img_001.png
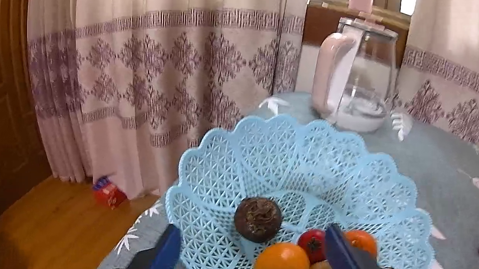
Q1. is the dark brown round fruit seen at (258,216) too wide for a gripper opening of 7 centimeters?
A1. No

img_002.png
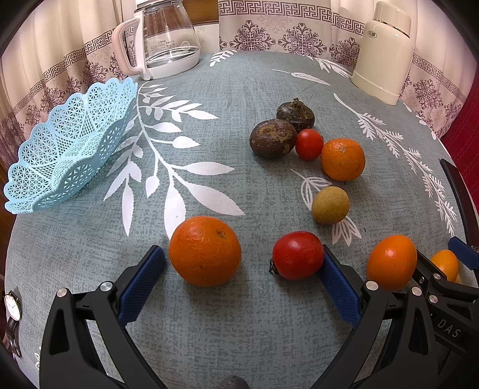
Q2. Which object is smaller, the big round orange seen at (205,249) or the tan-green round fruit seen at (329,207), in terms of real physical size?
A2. The tan-green round fruit

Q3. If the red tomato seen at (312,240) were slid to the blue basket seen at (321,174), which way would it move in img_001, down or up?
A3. Up

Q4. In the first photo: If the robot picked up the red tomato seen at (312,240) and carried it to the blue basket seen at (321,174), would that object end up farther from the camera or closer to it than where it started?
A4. Farther

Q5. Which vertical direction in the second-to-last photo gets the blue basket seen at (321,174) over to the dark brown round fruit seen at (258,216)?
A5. Down

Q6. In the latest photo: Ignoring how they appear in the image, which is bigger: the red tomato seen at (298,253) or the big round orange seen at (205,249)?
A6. The big round orange

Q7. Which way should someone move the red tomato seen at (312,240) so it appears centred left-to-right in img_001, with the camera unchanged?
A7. Left

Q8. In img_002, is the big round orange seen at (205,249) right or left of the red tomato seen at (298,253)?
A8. Left

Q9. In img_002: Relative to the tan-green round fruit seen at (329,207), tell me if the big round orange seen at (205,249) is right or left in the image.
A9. Left

